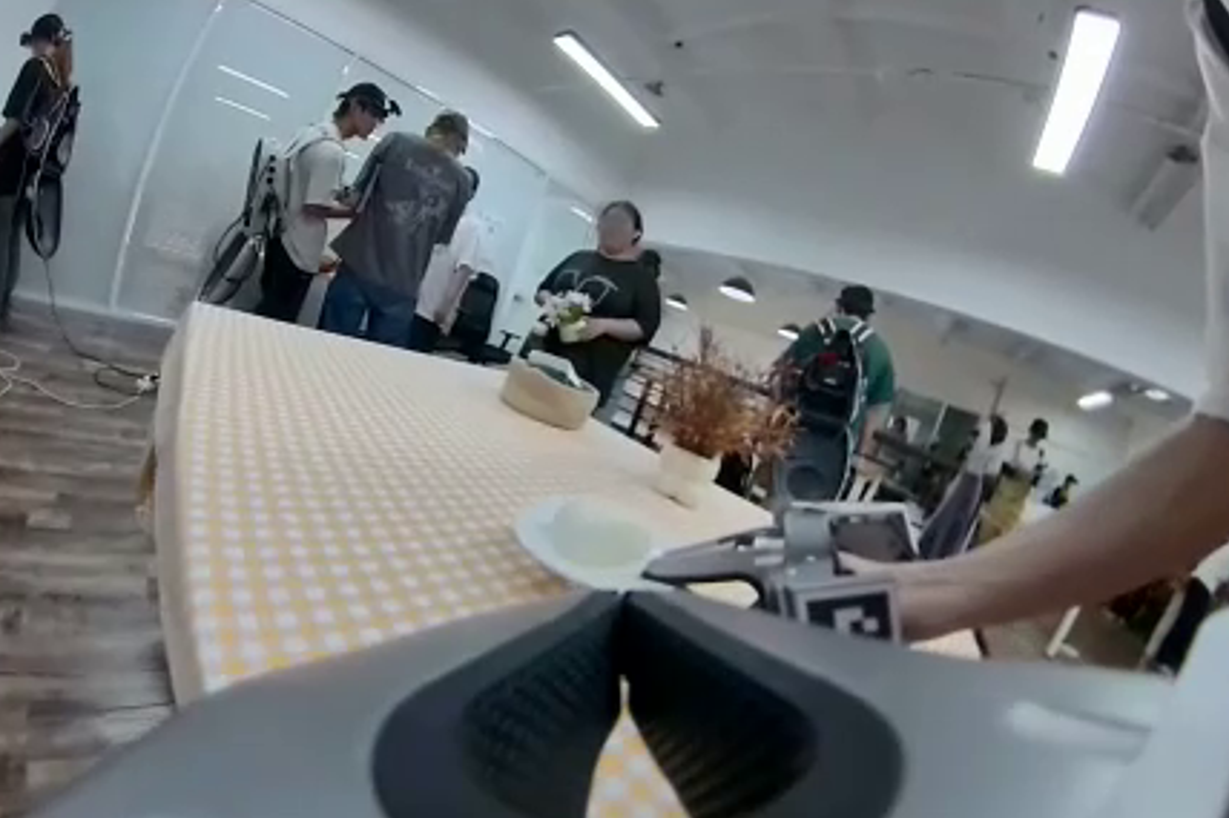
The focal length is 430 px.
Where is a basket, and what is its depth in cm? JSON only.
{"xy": [547, 391], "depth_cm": 79.9}
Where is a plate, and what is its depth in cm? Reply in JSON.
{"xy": [595, 538], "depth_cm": 34.1}
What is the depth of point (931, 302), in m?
2.89
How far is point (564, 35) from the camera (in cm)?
253.3
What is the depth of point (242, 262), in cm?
153.3
